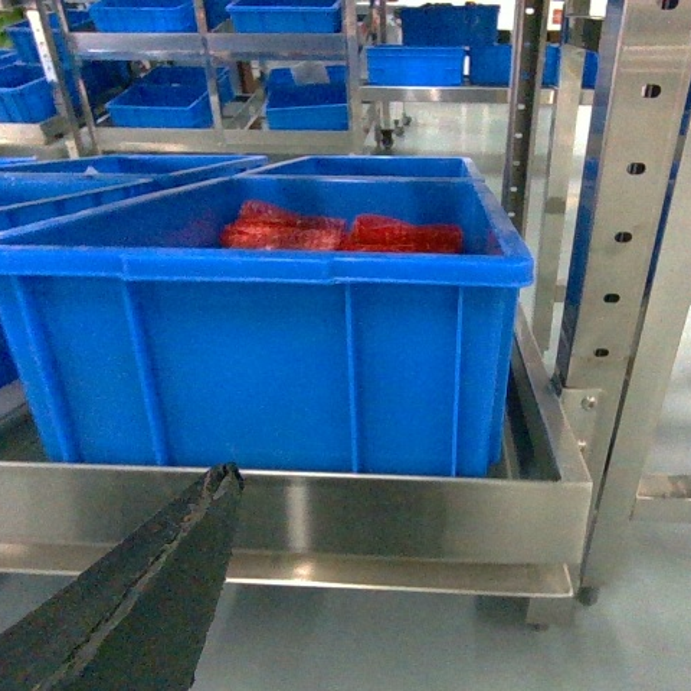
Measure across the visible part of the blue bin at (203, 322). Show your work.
Physical size ≈ 32.0 cm
Opposite edges: (2, 319), (511, 329)
Size in pixels = sqrt((511 - 2)^2 + (329 - 319)^2) = 509 px
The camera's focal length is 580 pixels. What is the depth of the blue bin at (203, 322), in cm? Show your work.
Distance = focal length * physical size / size in pixels = 580 * 32.0 / 509 = 36.5 cm
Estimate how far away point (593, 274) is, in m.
0.448
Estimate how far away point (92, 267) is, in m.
0.328
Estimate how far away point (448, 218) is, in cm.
78.4
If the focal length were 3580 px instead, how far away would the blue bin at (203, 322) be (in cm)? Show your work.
Distance = focal length * physical size / size in pixels = 3580 * 32.0 / 509 = 225.1 cm
